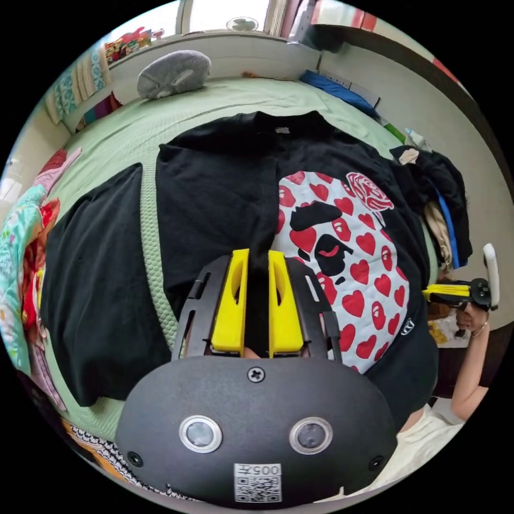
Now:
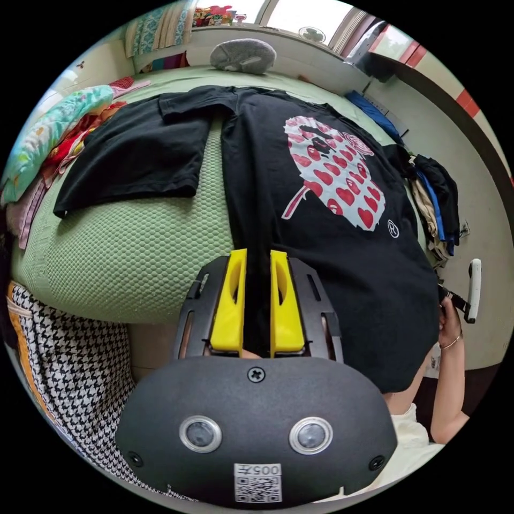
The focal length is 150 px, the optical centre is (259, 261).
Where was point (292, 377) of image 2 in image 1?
on the gripper
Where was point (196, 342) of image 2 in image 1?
on the gripper
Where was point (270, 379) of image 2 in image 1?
on the gripper
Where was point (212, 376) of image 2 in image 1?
on the gripper
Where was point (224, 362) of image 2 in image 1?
on the gripper
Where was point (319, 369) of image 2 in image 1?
on the gripper
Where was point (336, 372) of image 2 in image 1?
on the gripper
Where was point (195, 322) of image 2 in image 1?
on the gripper
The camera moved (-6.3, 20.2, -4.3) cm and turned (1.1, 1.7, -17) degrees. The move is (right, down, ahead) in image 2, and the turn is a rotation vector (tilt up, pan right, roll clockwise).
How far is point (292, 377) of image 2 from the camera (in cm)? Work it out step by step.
Same point in image 1: it moves with the camera, so can't triangulate
Depth by eye: about 4.6 cm
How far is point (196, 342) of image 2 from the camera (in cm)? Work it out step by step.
Same point in image 1: it moves with the camera, so can't triangulate
Depth by eye: about 6.1 cm
